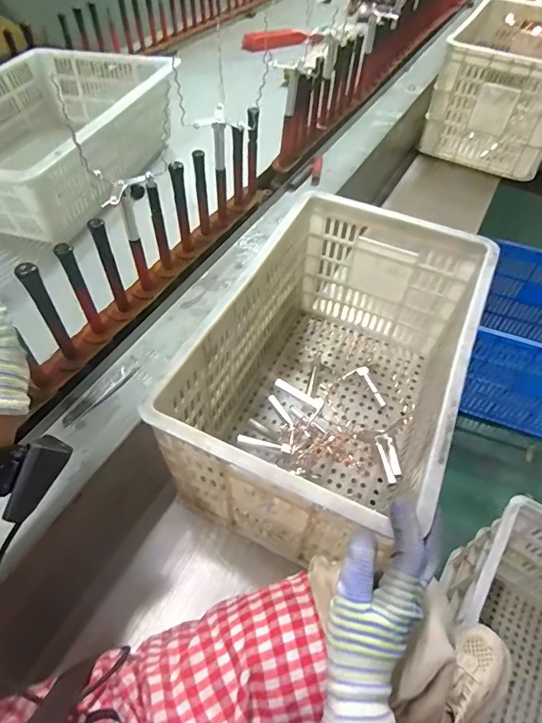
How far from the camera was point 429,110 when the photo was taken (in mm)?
1279

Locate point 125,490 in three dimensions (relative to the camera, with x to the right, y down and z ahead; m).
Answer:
(-0.193, 0.172, 0.578)

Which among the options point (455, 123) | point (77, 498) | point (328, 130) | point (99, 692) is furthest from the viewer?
point (455, 123)

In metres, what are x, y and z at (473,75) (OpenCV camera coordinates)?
(0.544, -0.766, 1.164)

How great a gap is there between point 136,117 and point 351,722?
0.945 metres

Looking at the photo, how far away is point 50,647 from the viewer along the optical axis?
1.775ft

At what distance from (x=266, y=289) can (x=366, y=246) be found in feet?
0.656

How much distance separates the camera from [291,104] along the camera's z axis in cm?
81.9

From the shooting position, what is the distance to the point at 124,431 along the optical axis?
1.752 ft

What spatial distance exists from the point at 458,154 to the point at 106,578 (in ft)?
4.712

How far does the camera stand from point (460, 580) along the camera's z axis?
1.057 metres

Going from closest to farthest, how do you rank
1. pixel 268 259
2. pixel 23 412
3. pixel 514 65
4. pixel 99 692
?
pixel 23 412 → pixel 99 692 → pixel 268 259 → pixel 514 65

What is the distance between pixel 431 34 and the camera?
1466 mm

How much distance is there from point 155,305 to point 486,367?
1206 mm

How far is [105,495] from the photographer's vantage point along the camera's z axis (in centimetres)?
53.6

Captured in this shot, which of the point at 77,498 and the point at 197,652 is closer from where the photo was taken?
the point at 197,652

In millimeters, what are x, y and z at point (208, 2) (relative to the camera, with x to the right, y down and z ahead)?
(-213, -1219, 1474)

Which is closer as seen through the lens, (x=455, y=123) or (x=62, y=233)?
(x=62, y=233)

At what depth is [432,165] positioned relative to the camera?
4.418ft

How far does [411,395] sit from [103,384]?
515 mm

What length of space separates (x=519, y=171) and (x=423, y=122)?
1.041ft

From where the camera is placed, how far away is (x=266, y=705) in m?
0.370
